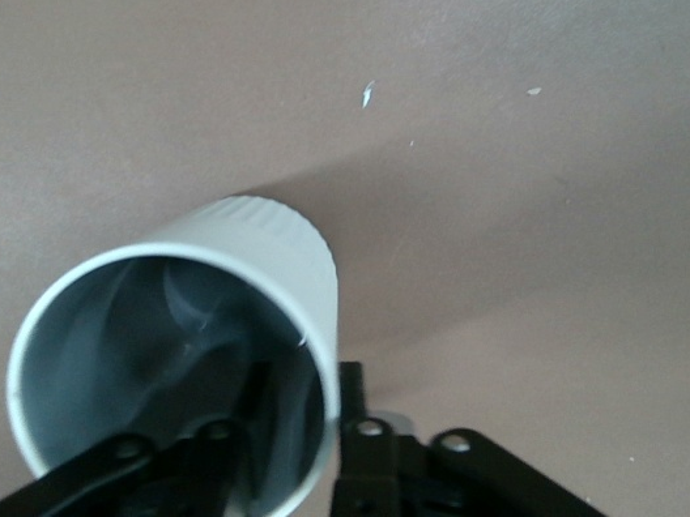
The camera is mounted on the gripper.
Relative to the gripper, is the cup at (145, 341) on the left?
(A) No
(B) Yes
B
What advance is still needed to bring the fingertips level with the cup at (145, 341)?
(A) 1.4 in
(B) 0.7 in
B
